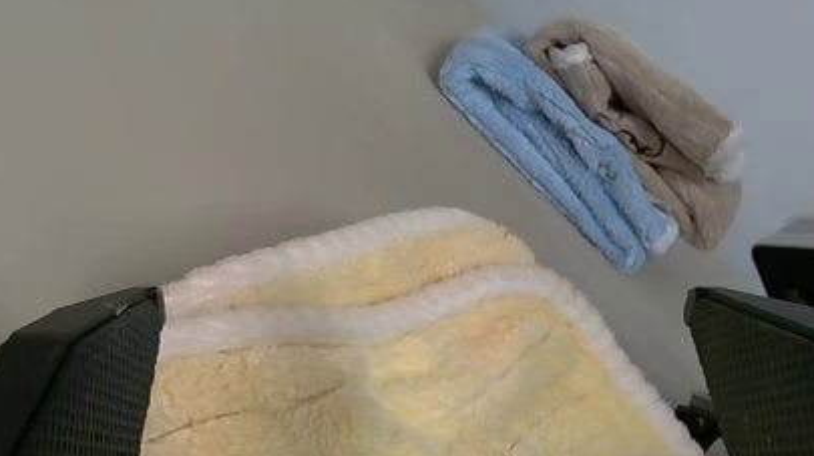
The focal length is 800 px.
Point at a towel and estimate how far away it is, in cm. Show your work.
Position in the image: (575, 163)
Opposite edges: (461, 42), (656, 254)
Span in pixels = √((656 − 461)² + (254 − 42)²) = 288 px
Actual span ≈ 16.5 cm
Depth = focal length × actual span ÷ span in pixels = 800 × 16.5 ÷ 288 = 45.8 cm
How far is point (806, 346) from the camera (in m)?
0.077
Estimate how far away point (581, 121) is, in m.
0.447
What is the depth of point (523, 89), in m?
0.451
